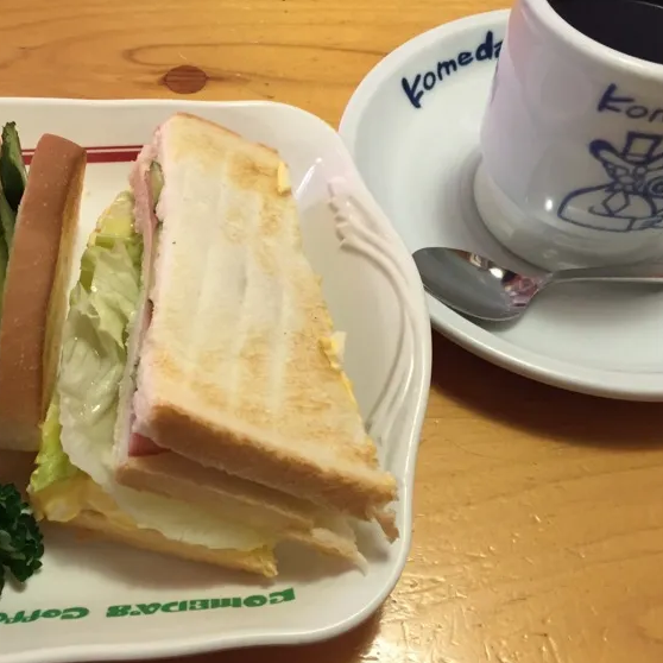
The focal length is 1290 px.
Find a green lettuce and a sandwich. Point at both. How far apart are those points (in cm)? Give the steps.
Green lettuce: pixel (94, 339), depth ≈ 34.1 cm
Sandwich: pixel (207, 371), depth ≈ 31.8 cm
Offset across the image ≈ 3.0 cm
Depth offset = 34.1 − 31.8 = 2.3 cm
Straight-line distance = √(offset across the image² + depth offset²) = √(3.0² + 2.3²) = 3.8 cm
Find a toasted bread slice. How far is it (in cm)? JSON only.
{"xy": [245, 332], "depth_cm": 33.1}
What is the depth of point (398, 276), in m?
0.35
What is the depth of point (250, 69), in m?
0.47
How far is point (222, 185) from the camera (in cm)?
36.3
